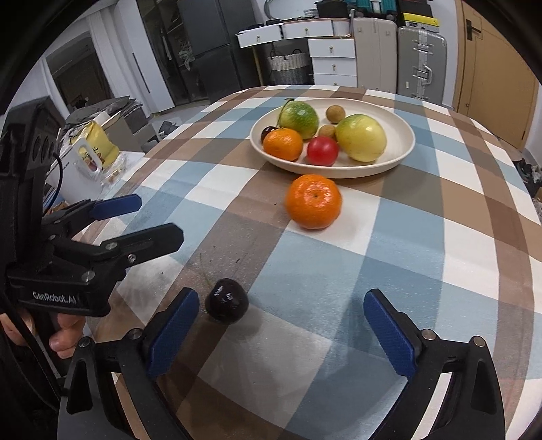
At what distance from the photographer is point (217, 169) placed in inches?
11.41

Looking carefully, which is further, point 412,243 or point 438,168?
point 438,168

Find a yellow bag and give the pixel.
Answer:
(93, 146)

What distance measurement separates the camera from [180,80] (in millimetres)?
2314

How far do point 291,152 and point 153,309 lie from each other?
0.757 ft

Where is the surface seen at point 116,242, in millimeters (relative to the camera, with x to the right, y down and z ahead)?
(-92, 4, 89)

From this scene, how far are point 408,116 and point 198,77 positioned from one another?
3.094 m

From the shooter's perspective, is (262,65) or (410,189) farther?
(262,65)

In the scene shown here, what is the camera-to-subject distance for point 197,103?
8.681 ft

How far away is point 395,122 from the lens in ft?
0.839

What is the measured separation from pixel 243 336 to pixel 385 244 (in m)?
0.143

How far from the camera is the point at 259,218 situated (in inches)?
8.55

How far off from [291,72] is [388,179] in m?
2.066

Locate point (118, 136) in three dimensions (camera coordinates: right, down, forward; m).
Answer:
(-1.136, -0.685, 0.994)

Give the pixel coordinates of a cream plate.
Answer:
[403,149]

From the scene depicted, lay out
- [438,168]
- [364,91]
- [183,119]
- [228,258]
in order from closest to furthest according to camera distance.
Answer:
[228,258] < [438,168] < [364,91] < [183,119]

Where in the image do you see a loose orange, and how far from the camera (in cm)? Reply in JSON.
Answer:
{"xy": [312, 200], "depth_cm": 16.8}

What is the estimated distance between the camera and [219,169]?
0.288 metres

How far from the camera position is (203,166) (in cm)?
30.2

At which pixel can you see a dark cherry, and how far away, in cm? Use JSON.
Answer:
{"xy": [226, 300], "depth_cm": 13.8}

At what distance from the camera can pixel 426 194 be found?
0.637 ft
